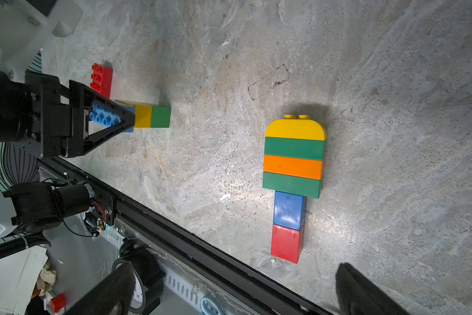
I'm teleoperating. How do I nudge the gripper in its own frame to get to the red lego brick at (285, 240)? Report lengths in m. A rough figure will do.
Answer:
Go 0.06 m to the right, 0.10 m down and 0.11 m forward.
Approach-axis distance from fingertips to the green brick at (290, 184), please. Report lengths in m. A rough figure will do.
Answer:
0.13 m ahead.
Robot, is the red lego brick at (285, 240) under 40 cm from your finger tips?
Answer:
yes
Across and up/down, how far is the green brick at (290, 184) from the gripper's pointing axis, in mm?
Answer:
To line the gripper up with the green brick at (290, 184) in its own frame, it should move 63 mm to the right and 36 mm down.
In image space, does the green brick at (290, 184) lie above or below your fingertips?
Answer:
The green brick at (290, 184) appears above the fingertips in the image.
